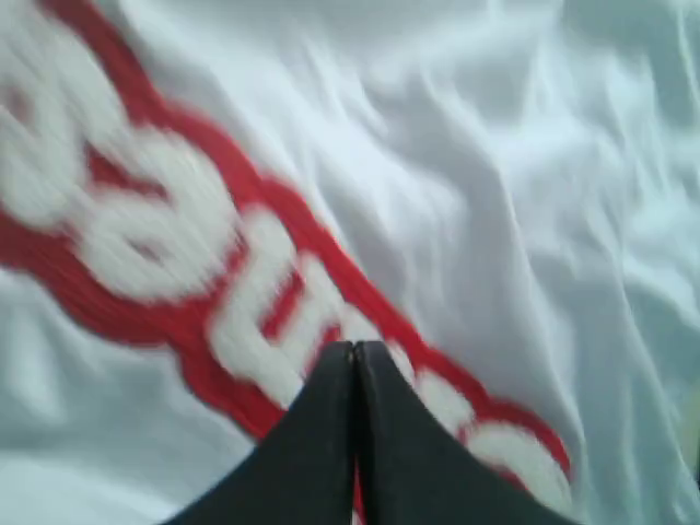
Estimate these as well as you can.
Operator: What margin of depth does the spot at <523, 330> have over the spot at <345, 255>? Roughly is fine. Spell it out.
Robot: four centimetres
Operator: What margin of depth does the spot at <592, 397> have over the spot at <347, 168>? Roughly is fine. Spell it out.
Robot: four centimetres
Operator: What margin of depth does the spot at <153, 299> have over the spot at <345, 370>? Roughly is fine. Spell it out.
Robot: eight centimetres
Operator: If I'm looking through this camera, how far away is the spot at <173, 121>? Roughly is fine. Spell it out.
Robot: twenty centimetres
Operator: Length of the straight line joining the spot at <592, 397> and the spot at <345, 255>? Roughly is fine. Spell it out.
Robot: sixteen centimetres
